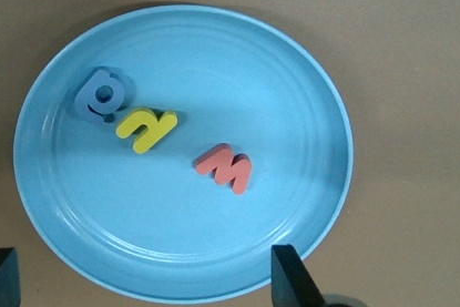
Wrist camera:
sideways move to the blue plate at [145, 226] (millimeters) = 7 left
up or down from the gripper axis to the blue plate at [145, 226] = down
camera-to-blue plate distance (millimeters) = 285
